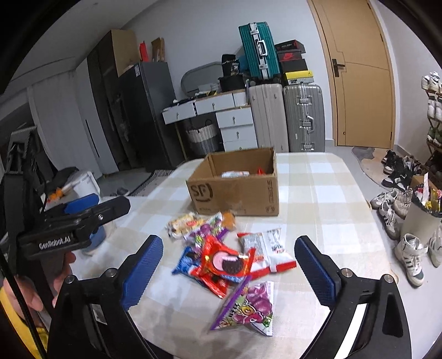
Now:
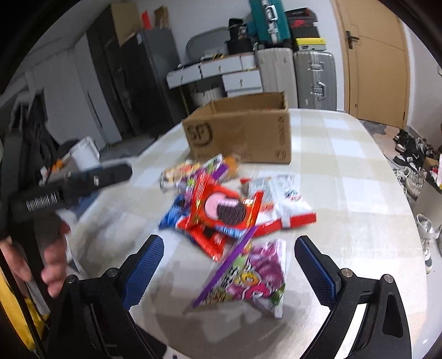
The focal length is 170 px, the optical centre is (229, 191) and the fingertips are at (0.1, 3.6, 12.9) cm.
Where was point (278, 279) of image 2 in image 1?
[268, 310]
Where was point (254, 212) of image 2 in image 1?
[249, 264]
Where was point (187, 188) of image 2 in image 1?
[196, 245]
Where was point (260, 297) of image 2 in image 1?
[255, 322]
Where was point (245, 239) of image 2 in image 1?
[243, 283]
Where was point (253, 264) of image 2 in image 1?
[249, 300]
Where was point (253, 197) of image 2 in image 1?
[248, 253]
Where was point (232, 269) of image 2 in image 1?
[235, 305]
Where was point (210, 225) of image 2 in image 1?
[217, 274]
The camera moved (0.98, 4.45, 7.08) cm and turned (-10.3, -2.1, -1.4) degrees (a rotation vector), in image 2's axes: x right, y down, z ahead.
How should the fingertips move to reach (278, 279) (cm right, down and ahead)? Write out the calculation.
In image 1: (268, 310)
Lens distortion: too large to triangulate
Depth ~ 14.8 cm
Right of the camera ~ 4.9 cm
Down from the camera ~ 8.8 cm
Offset = (right, down, depth) - fingertips = (4.9, 8.8, 14.8) - (0.1, 3.6, 12.9) = (4.8, 5.2, 1.9) cm
If I closed now, would that point be between the fingertips? no
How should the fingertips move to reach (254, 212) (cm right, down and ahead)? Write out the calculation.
In image 1: (249, 264)
Lens distortion: too large to triangulate
Depth ~ 19.0 cm
Right of the camera = (x - centre x) * depth / focal length = (254 - 229) * 19.0 / 170 = 2.8 cm
Down from the camera = (y - centre y) * depth / focal length = (212 - 191) * 19.0 / 170 = 2.3 cm
Offset = (right, down, depth) - fingertips = (2.8, 2.3, 19.0) - (0.1, 3.6, 12.9) = (2.7, -1.3, 6.1) cm
If I closed now, would that point be between the fingertips? no
